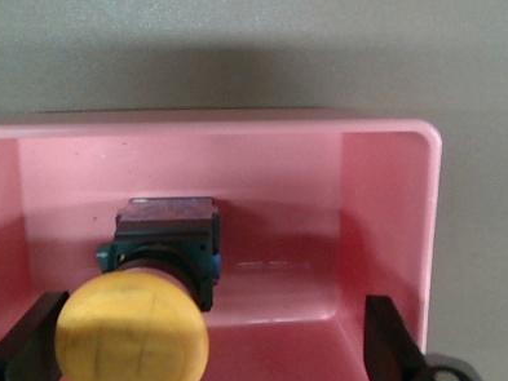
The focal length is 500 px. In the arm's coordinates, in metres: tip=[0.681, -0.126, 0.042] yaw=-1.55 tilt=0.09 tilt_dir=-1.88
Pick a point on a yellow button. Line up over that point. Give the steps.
Yellow button: pixel (132, 340)
Going straight down, the gripper lands at: (218, 254)
Offset right in the picture ~ -0.023 m
Offset up in the picture ~ 0.015 m (measured parallel to the ground, though from here the point appears below the landing spot)
Picture right, in the arm's axes = (cos(yaw), sin(yaw)) = (cos(-1.55), sin(-1.55)) = (0.021, -1.000)
Picture up, in the arm's axes = (-sin(yaw), cos(yaw)) = (1.000, 0.021)
Move = offset right * picture right + offset up * picture up = -0.023 * (0.021, -1.000) + 0.015 * (1.000, 0.021) = (0.015, 0.023) m
Goal = tip + move = (0.681, -0.126) + (0.015, 0.023) = (0.696, -0.103) m
Distance to move = sqrt(0.015**2 + 0.023**2) = 0.027 m
Lined up to begin with (within 0.02 m)? 0.027 >= 0.02, so no
